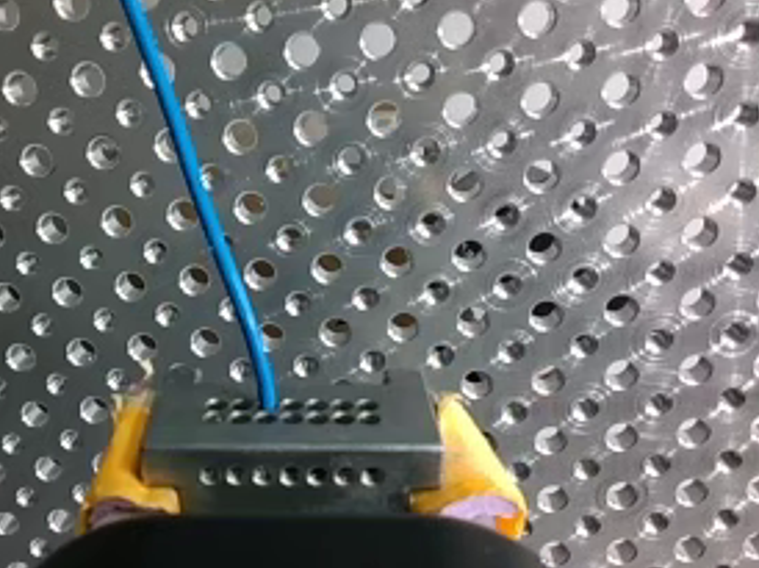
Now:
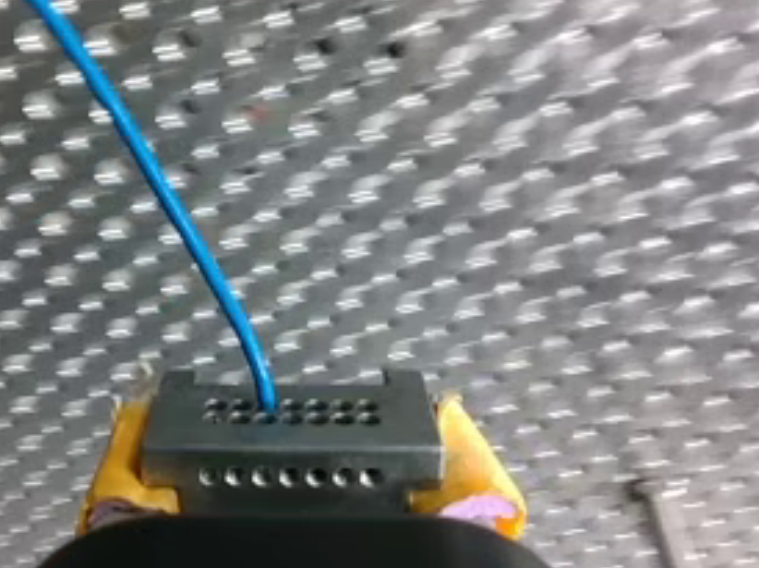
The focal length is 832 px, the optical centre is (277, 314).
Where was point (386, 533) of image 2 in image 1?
on the gripper
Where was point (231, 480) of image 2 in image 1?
moved
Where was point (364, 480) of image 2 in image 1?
moved
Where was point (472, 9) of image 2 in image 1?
out of view
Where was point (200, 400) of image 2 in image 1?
on the gripper
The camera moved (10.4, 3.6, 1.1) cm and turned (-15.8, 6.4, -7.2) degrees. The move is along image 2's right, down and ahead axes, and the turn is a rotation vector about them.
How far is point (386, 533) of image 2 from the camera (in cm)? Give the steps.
Same point in image 1: it moves with the camera, so can't triangulate
Depth ≈ 8.2 cm
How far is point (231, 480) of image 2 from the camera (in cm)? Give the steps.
Same point in image 1: it moved, so can't triangulate
Depth ≈ 11.6 cm
